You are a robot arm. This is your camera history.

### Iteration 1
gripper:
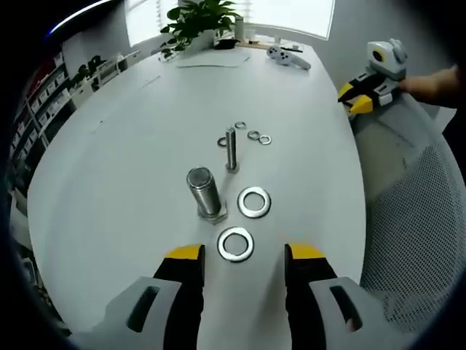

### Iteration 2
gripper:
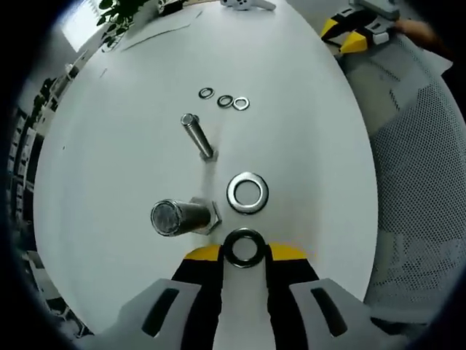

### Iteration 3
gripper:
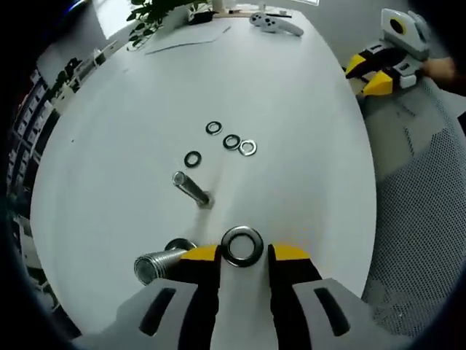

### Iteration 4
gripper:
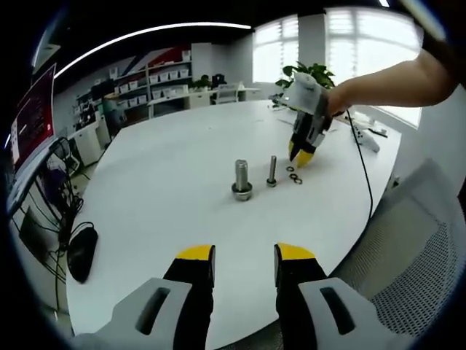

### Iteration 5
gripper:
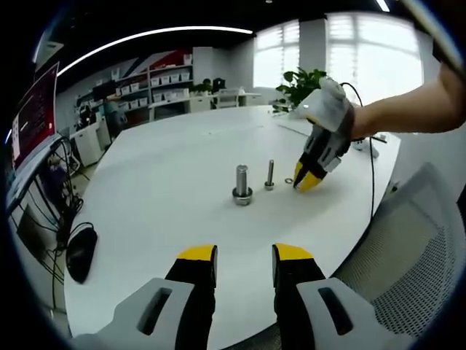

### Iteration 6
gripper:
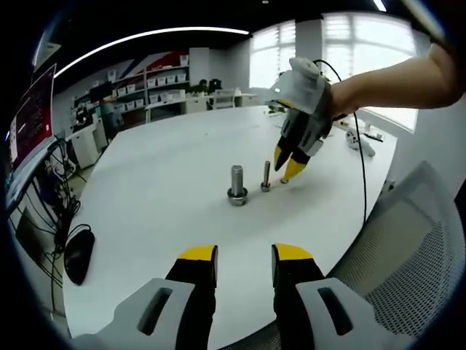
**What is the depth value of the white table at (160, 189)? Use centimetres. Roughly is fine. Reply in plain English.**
Along the camera's viewing axis, the white table at (160, 189) is 30 cm out.

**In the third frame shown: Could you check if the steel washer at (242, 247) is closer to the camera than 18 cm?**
Yes.

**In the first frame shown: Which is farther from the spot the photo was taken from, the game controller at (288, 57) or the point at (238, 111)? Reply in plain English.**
Measured from the camera, the farther of the game controller at (288, 57) and the point at (238, 111) is the game controller at (288, 57).

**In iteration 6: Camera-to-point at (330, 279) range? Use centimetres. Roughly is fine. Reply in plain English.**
The distance from the camera to the point at (330, 279) is 6 cm.

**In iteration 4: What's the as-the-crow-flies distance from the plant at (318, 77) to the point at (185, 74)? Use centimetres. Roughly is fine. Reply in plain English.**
A straight line from the plant at (318, 77) to the point at (185, 74) would be 491 cm long.

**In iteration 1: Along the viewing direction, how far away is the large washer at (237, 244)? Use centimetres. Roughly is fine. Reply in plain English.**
Measured from the camera, the large washer at (237, 244) is 14 cm away.

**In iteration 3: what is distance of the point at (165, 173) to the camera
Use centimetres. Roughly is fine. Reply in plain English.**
The distance from the camera to the point at (165, 173) is 15 cm.

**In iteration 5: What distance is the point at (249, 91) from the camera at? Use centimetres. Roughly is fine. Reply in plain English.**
The depth of the point at (249, 91) is 406 cm.

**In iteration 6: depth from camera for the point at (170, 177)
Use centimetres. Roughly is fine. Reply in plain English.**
The camera's distance to the point at (170, 177) comes out to 34 cm.

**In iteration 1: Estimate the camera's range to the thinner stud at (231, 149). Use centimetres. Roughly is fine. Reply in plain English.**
From the look of it, the thinner stud at (231, 149) is 15 cm from the camera.

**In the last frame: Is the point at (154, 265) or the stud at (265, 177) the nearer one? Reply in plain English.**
Out of the point at (154, 265) and the stud at (265, 177), closest to the camera is the point at (154, 265).

